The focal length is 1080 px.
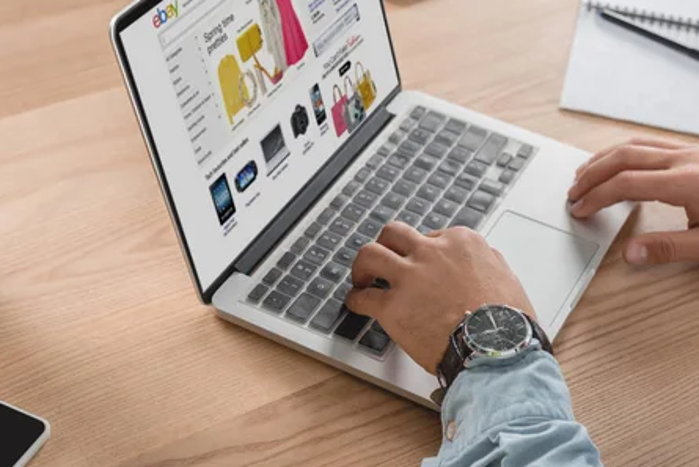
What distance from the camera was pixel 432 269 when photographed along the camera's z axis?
898 mm

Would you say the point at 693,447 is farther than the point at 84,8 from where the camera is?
No

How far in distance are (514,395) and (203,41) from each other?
37cm

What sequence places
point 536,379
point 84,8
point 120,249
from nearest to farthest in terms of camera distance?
point 536,379
point 120,249
point 84,8

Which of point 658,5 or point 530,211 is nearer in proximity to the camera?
point 530,211

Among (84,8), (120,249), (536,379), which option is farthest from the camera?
(84,8)

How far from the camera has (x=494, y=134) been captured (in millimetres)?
1096

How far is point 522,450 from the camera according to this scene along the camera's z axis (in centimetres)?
78

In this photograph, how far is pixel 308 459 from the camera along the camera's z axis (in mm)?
829

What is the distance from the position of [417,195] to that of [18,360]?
0.39 metres

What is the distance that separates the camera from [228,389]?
88 centimetres

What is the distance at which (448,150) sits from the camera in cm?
107

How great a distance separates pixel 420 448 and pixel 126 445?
23 cm

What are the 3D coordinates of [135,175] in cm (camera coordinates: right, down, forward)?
(-21, -6, 107)

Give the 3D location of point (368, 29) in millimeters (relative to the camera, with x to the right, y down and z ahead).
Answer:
(19, -202, 1065)

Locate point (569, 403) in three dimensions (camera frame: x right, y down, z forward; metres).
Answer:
(0.17, 0.13, 0.82)

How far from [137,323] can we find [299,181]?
19 centimetres

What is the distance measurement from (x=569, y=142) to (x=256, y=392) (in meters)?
0.46

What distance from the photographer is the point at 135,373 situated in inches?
34.8

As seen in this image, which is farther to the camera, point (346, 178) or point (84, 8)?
point (84, 8)

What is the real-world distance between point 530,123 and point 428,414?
0.42 m

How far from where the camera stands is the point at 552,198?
1.04m

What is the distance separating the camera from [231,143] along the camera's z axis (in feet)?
2.99
